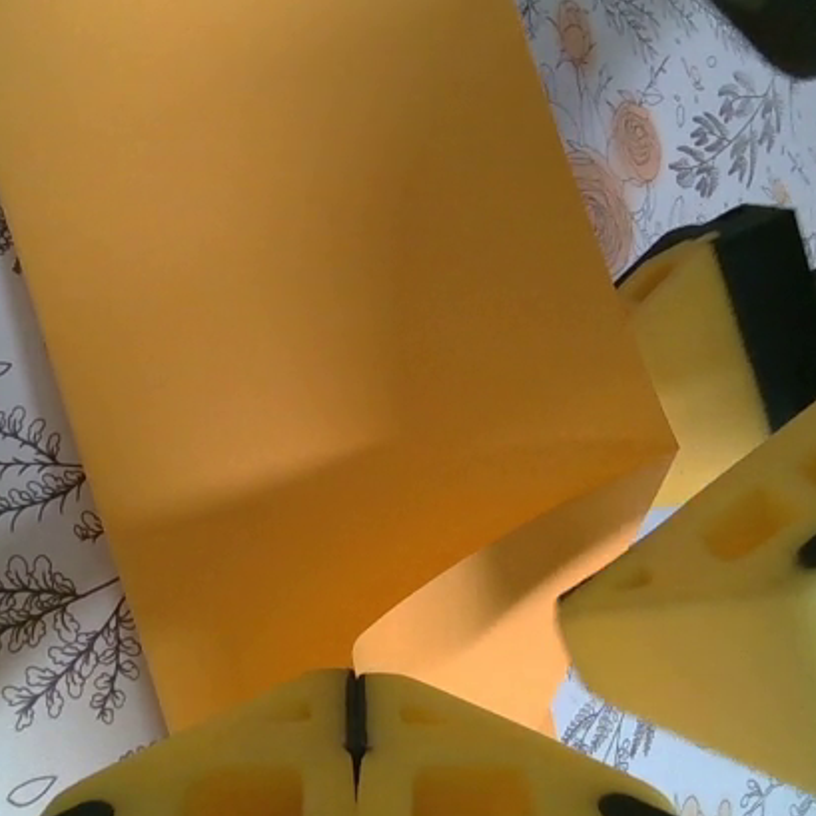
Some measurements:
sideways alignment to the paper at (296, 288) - Left: 0.9 cm.
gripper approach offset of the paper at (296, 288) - 5.5 cm.
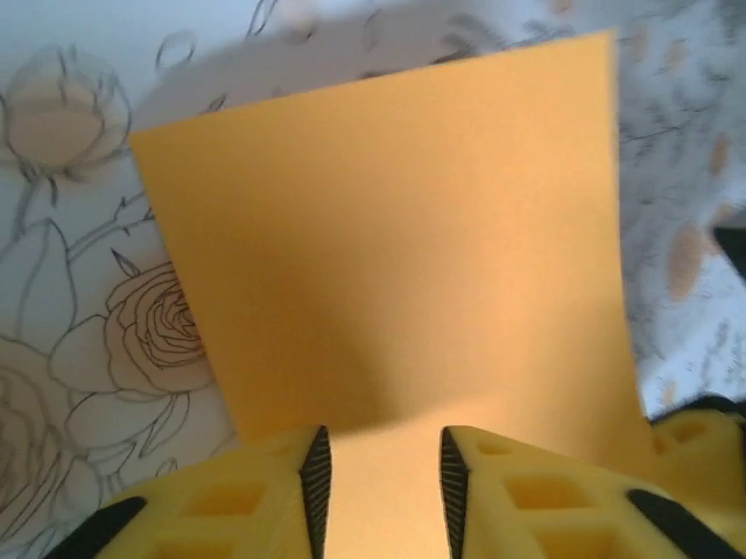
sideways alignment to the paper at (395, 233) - Right: 0.2 cm.
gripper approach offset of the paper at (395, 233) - 2.7 cm.
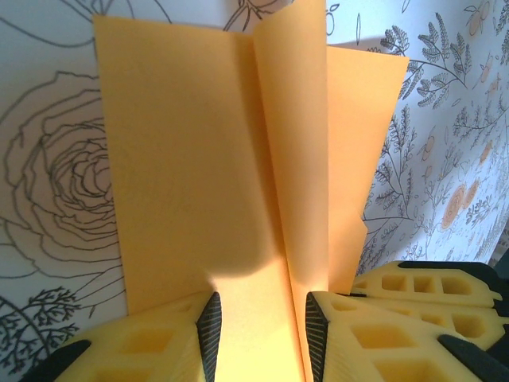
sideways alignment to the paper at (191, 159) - Left: 1.7 cm.
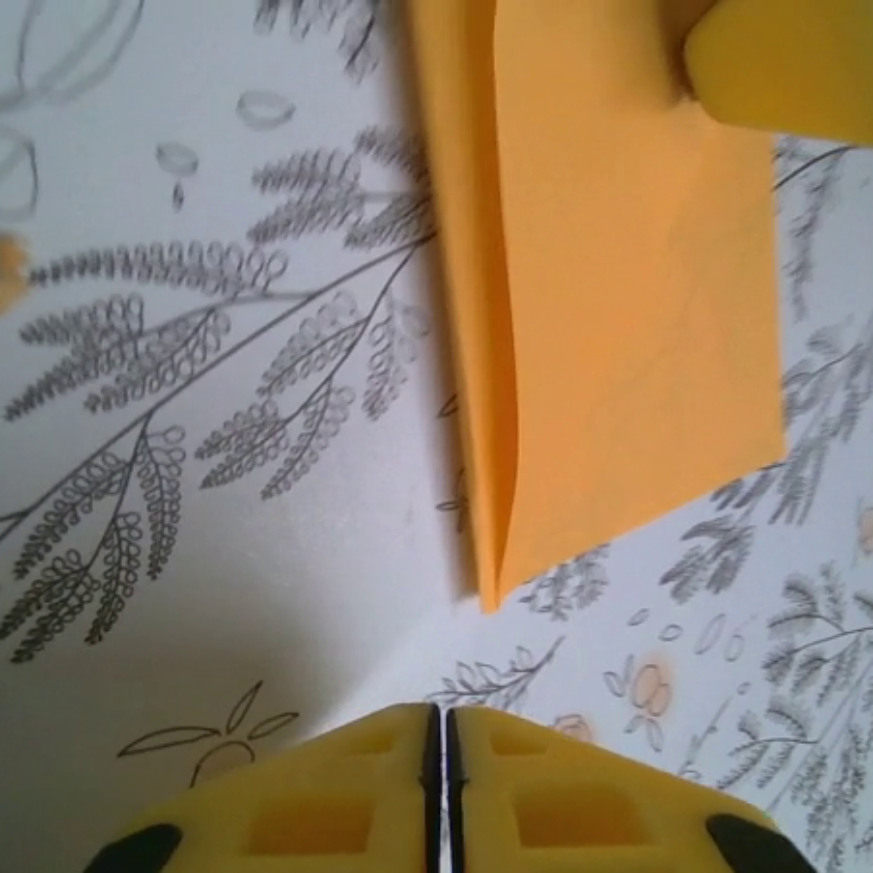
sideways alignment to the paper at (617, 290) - Right: 3.1 cm.
